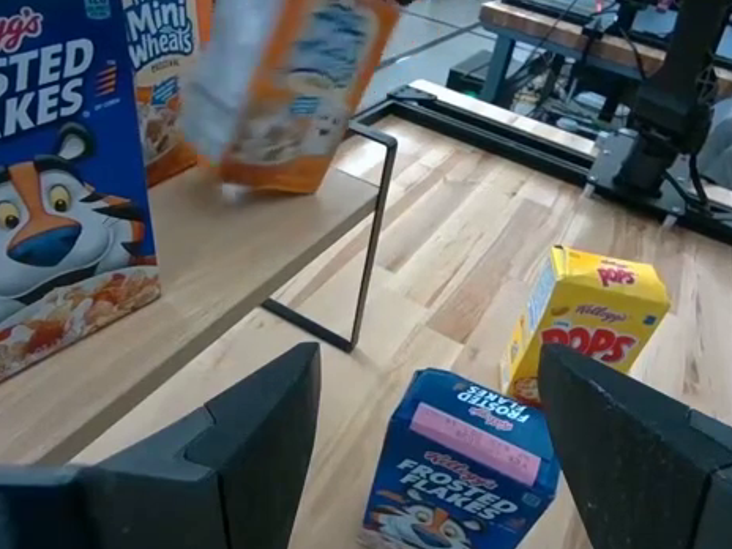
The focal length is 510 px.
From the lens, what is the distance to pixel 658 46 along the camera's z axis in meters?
1.519

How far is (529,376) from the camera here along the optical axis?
0.364 m

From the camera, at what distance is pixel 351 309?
1.447ft

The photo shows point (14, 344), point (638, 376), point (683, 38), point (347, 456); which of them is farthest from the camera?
point (683, 38)

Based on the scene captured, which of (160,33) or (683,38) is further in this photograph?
(683,38)

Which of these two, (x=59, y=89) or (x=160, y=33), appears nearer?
(x=59, y=89)

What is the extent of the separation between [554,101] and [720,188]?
2253mm

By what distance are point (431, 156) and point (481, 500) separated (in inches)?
21.30

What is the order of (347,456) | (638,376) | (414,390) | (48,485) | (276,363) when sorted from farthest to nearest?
(638,376) → (347,456) → (414,390) → (276,363) → (48,485)

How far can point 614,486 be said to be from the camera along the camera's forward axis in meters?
0.075

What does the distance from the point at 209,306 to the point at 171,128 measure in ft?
0.364

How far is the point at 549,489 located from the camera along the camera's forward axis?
200 mm

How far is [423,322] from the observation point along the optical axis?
17.37 inches

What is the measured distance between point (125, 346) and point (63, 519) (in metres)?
0.171

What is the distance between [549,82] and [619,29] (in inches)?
47.23

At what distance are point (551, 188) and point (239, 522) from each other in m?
0.680

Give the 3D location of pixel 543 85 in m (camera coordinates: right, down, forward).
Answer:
(0.973, -1.032, 2.753)

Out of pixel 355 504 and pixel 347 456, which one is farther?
pixel 347 456

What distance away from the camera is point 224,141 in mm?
237

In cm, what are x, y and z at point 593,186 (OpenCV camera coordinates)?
(30.2, -11.6, 66.3)

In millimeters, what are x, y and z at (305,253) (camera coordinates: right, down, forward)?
(-30, -11, 257)

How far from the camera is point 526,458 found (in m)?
0.204

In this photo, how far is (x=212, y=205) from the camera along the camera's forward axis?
0.270m
